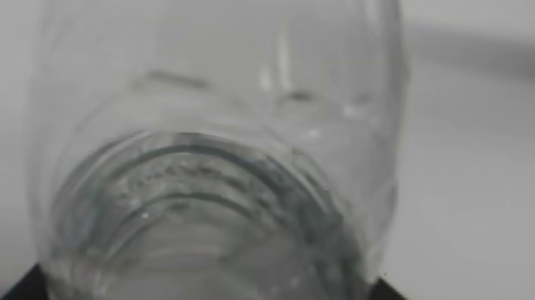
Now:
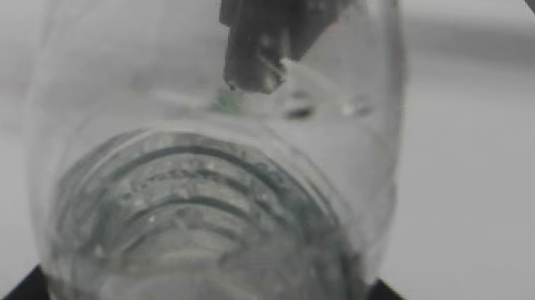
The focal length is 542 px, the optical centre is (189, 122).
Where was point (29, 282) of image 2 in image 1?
on the gripper
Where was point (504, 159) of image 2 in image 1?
out of view
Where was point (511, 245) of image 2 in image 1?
out of view
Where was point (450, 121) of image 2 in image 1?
[491, 136]
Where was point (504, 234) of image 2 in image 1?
out of view
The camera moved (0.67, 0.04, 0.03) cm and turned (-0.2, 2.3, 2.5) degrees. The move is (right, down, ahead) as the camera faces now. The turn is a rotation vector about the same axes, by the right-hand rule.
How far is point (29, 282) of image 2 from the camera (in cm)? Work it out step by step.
Same point in image 1: it moves with the camera, so can't triangulate
Depth by eye ≈ 9.7 cm
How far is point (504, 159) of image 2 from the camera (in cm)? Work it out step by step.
Same point in image 1: out of view, so can't triangulate
Depth by eye ≈ 26.8 cm
